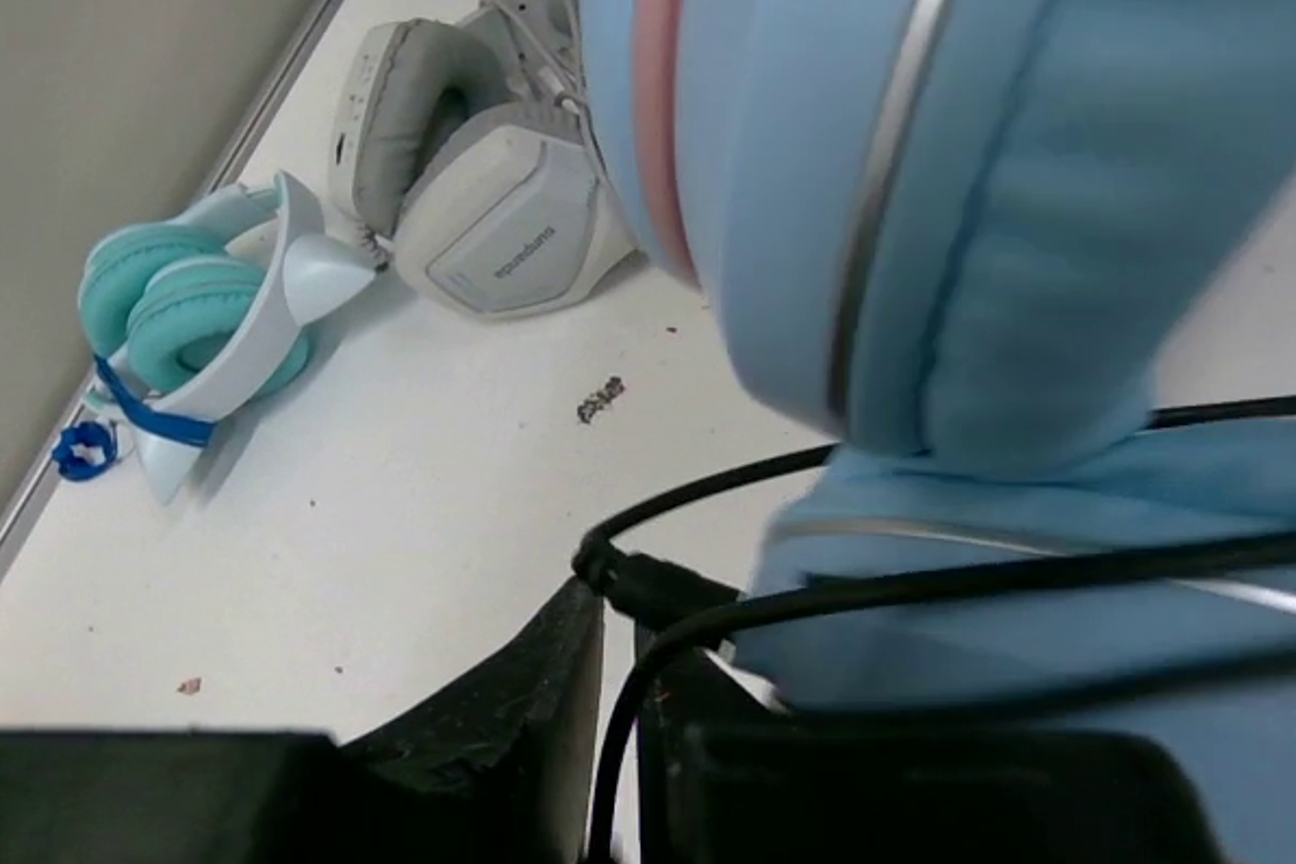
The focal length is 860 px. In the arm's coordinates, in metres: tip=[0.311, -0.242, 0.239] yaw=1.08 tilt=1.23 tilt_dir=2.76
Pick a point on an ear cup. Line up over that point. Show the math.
Ear cup: pixel (124, 261)
Where the gripper would land: (800, 720)
Gap right in the picture ≈ -0.323 m
Gap up in the picture ≈ 0.231 m
Picture right, in the arm's axes = (cos(yaw), sin(yaw)) = (cos(1.08), sin(1.08)) = (0.471, 0.882)
Picture up, in the arm's axes = (-sin(yaw), cos(yaw)) = (-0.882, 0.471)
Move = gap right × picture right + gap up × picture up = -0.323 × (0.471, 0.882) + 0.231 × (-0.882, 0.471) = (-0.356, -0.176) m
Target = tip + move = (0.311, -0.242) + (-0.356, -0.176) = (-0.045, -0.418) m
Distance to move = √((-0.356)² + (-0.176)²) = 0.397 m
Lined up before the move (within 0.02 m)? 0.397 ≥ 0.02, so no
